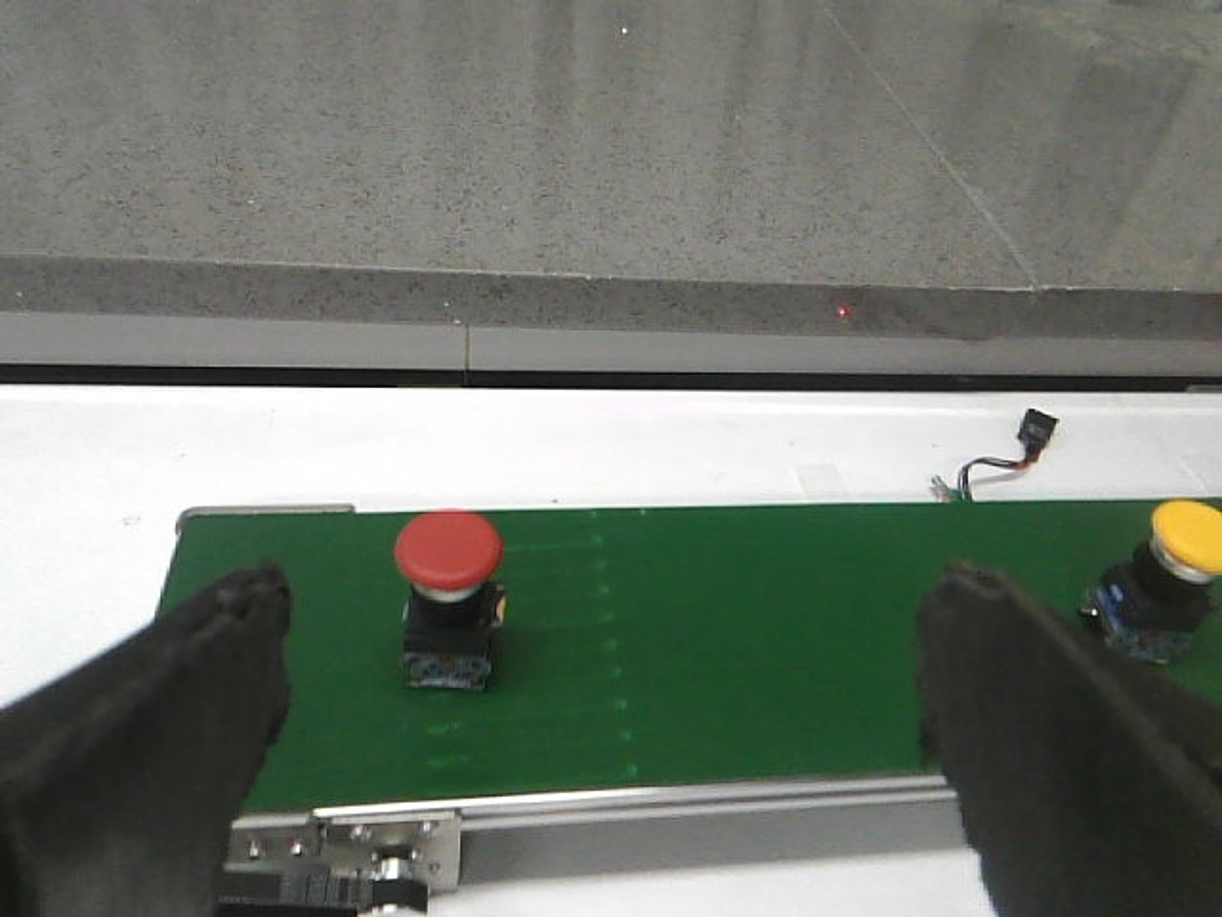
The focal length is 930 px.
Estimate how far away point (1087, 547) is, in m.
0.472
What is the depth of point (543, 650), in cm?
39.9
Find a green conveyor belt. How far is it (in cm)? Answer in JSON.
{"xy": [680, 644], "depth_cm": 40.8}
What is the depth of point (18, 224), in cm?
55.2
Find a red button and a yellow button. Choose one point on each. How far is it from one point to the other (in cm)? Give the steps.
Red button: pixel (447, 549), depth ≈ 35.2 cm
Yellow button: pixel (1186, 524), depth ≈ 38.5 cm
Difference in the image plane ≈ 29.6 cm
Depth difference = 38.5 - 35.2 = 3.3 cm
Straight-line distance = √(difference in the image plane² + depth difference²) = √(29.6² + 3.3²) = 29.8 cm
